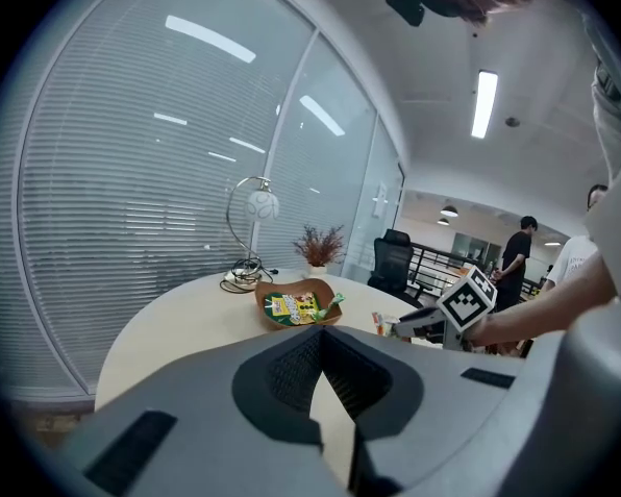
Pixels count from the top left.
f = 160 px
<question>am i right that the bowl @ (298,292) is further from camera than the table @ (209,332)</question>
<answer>yes</answer>
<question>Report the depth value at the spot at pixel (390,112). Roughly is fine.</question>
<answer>That's 150 cm.</answer>
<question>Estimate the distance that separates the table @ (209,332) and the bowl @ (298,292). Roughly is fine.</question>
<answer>Estimated: 28 cm.</answer>
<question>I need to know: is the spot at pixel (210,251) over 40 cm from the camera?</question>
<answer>yes</answer>
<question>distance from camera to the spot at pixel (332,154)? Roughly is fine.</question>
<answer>Approximately 105 cm.</answer>
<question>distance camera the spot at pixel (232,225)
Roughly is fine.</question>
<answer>I'd say 71 cm.</answer>
